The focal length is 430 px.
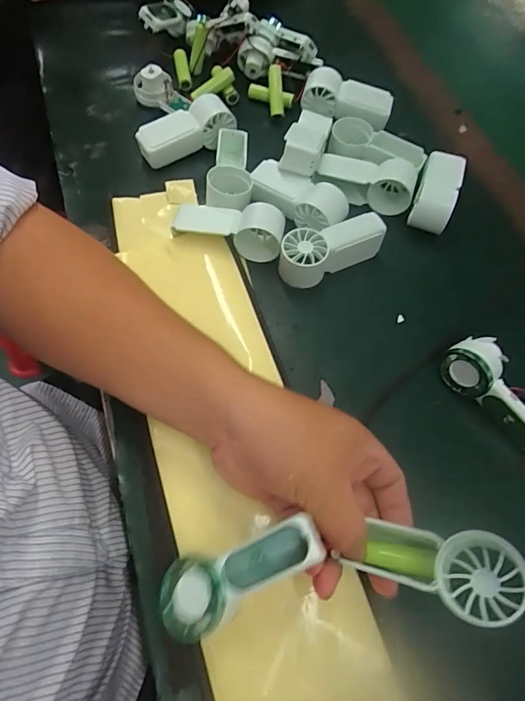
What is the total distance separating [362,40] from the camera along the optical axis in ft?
2.053

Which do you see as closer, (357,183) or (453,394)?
(453,394)

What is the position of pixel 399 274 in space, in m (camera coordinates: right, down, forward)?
(0.122, -0.068, 0.382)

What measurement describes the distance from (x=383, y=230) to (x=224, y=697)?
1.116 feet

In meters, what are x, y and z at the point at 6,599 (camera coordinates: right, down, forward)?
(-0.133, 0.129, 0.224)

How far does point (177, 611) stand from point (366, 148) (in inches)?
15.82

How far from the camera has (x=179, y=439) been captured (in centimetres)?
29.6

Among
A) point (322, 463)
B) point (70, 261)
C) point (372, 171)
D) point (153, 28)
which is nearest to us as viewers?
point (322, 463)

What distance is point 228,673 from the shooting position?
0.246 metres

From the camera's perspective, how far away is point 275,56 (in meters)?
0.464

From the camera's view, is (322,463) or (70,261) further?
(70,261)

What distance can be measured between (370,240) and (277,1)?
0.381m

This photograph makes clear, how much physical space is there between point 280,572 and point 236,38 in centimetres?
51.3

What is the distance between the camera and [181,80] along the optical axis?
46.2cm

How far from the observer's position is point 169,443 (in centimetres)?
29.4

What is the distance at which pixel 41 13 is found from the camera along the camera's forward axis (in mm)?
510

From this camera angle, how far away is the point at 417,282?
376mm

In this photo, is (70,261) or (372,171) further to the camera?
(372,171)

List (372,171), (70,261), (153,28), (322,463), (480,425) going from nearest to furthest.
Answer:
(322,463) → (70,261) → (480,425) → (372,171) → (153,28)

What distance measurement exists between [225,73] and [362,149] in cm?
17.6

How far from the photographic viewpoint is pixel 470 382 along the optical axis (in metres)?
0.317

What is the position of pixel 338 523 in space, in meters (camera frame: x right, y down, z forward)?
(0.039, 0.090, 0.223)

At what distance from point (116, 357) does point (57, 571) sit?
128 mm
